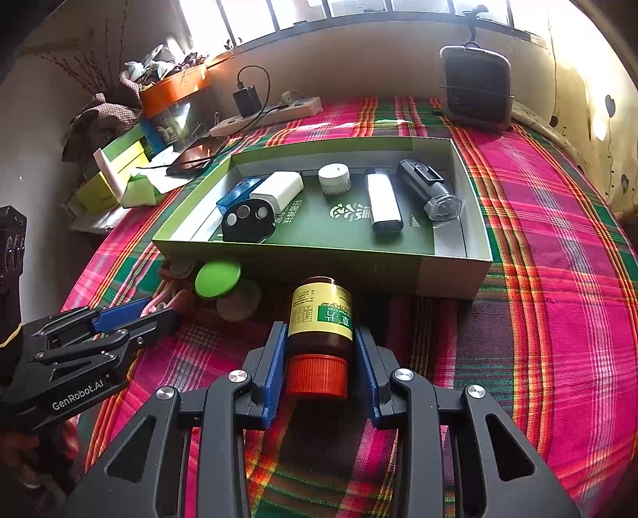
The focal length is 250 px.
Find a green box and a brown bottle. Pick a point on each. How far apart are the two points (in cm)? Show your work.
Green box: at (324, 234), depth ≈ 18.0 cm
Brown bottle: at (319, 328), depth ≈ 10.3 cm
Gap across the image ≈ 5.0 cm
Depth gap = 18.0 - 10.3 = 7.7 cm
Straight-line distance = √(gap across the image² + depth gap²) = √(5.0² + 7.7²) = 9.2 cm
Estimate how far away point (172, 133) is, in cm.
51.8
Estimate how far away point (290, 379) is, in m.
0.097
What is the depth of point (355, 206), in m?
0.194
